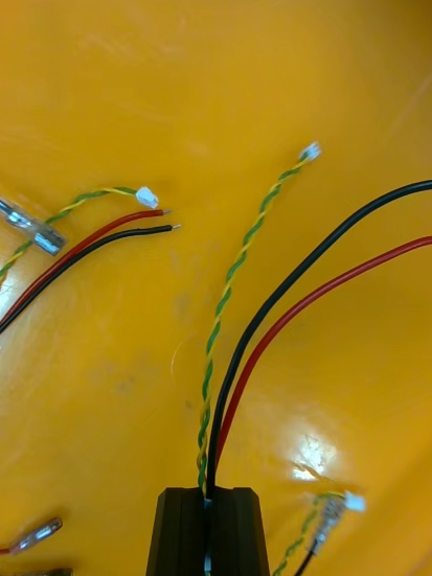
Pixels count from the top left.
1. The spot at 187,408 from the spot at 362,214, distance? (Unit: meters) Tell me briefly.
Going straight from the spot at 187,408 to the spot at 362,214 covers 0.088 meters.
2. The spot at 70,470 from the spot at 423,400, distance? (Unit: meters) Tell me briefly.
Going straight from the spot at 70,470 to the spot at 423,400 covers 0.134 meters.
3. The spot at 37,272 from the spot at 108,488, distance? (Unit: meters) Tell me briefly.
Going straight from the spot at 37,272 to the spot at 108,488 covers 0.086 meters.
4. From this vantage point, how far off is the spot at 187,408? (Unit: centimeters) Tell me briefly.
The spot at 187,408 appears at a camera distance of 14.6 centimeters.
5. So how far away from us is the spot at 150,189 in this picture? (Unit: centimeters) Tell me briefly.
Looking through the camera, the spot at 150,189 is about 12.4 centimeters away.
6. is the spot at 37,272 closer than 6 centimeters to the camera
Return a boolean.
false
